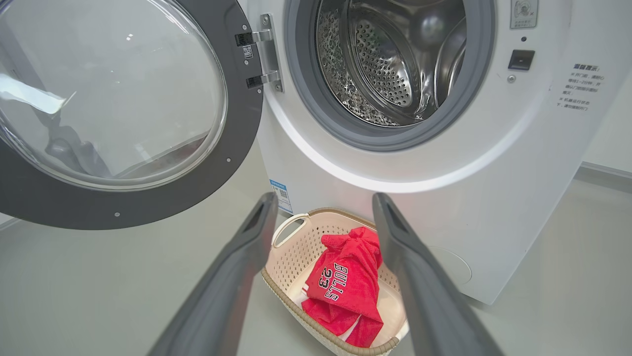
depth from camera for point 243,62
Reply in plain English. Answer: The depth is 41.4 centimetres.
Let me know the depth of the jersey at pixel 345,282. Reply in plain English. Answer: The depth is 39.8 centimetres.
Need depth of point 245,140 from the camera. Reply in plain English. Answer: Maybe 46.4 centimetres.
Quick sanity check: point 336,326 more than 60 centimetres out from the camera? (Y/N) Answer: N.
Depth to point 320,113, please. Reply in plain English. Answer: Looks like 46.1 centimetres.
